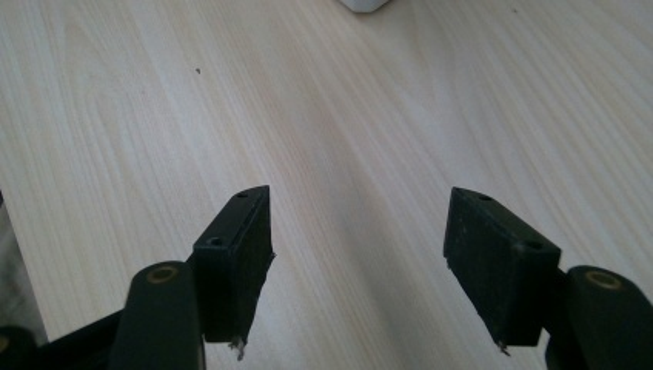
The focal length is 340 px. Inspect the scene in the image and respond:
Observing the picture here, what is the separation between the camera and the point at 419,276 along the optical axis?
6.83 inches

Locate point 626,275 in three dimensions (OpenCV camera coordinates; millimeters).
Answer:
(153, 46, 170)

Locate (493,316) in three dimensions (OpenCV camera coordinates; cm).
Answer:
(3.9, 3.1, 7.7)

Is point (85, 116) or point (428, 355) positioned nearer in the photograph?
point (428, 355)

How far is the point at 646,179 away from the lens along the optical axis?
17.7cm

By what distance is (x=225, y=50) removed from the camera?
0.196 meters

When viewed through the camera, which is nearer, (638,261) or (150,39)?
(638,261)

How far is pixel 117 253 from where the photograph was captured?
180 millimetres

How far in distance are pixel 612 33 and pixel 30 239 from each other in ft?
1.138

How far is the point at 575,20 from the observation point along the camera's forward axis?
0.629ft

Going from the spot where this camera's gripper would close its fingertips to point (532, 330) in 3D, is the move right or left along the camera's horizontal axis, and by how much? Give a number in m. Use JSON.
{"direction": "right", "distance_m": 0.036}

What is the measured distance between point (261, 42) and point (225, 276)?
164 millimetres

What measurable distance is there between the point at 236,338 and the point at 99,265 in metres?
0.148

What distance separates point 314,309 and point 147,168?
4.74 inches

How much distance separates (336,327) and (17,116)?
21.8 centimetres

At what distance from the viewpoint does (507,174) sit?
18.0cm

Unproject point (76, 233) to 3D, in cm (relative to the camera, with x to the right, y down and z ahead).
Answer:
(-13.8, 2.7, 18.3)

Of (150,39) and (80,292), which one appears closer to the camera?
(80,292)

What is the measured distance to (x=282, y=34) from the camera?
0.645 feet

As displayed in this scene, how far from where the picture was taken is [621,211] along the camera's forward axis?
0.175m

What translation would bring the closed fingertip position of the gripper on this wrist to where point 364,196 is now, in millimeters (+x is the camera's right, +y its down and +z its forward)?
(12, 0, 69)

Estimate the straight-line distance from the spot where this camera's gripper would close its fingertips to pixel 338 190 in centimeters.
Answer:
7.0

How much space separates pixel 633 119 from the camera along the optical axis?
18.2 cm

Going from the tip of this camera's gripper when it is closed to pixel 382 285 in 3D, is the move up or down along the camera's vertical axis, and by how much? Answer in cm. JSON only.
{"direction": "down", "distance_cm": 4.6}
